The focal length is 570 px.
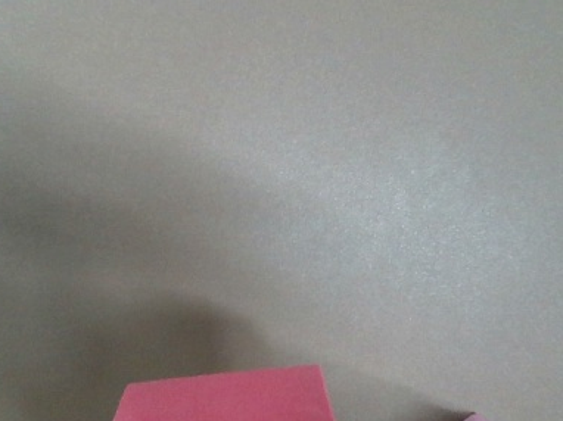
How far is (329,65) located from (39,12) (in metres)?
0.119

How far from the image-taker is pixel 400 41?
9.54 inches

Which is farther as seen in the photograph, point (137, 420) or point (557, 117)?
point (557, 117)

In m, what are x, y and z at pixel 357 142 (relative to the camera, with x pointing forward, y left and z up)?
(0.242, -0.031, 0.028)

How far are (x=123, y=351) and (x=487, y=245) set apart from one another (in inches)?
6.37

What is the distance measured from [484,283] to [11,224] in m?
0.202

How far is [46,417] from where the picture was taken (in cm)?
23.5

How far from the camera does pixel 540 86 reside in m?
0.246

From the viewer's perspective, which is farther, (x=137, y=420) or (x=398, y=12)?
(x=398, y=12)

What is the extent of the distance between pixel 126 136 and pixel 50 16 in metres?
0.056

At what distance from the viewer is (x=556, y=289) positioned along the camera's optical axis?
0.248 meters

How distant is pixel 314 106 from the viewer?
241mm

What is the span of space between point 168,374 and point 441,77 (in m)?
0.170

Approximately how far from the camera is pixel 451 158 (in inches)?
9.62

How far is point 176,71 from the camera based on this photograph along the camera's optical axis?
23.7 centimetres

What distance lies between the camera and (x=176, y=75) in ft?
0.777

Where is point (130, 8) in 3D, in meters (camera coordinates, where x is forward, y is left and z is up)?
(0.235, 0.061, 0.081)

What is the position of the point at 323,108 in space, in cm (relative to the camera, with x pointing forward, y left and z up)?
(24.1, -1.7, 4.2)

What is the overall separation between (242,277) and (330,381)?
0.060 metres

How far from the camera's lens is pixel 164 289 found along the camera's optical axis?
0.779 ft
